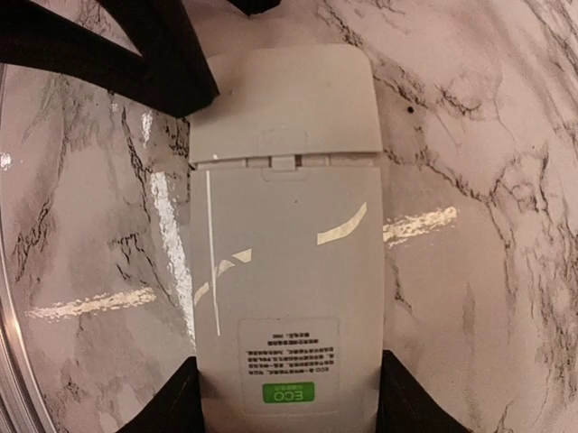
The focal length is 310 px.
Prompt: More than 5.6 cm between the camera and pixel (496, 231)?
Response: yes

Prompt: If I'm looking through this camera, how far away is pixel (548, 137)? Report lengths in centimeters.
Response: It's 10.2 cm away.

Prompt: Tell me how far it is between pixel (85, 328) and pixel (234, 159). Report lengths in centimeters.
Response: Looks like 9.0 cm.

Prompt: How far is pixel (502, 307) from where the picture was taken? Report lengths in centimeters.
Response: Looks like 9.6 cm.

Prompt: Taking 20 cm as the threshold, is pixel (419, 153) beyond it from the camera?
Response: no

